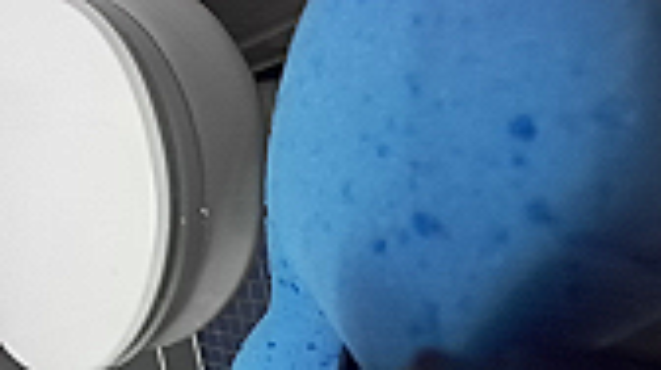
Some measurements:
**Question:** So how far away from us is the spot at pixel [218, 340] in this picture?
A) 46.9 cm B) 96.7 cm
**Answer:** B)

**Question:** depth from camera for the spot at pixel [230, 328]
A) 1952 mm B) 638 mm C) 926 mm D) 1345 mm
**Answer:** C)

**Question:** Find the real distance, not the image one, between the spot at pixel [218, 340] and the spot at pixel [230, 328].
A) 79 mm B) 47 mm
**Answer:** A)

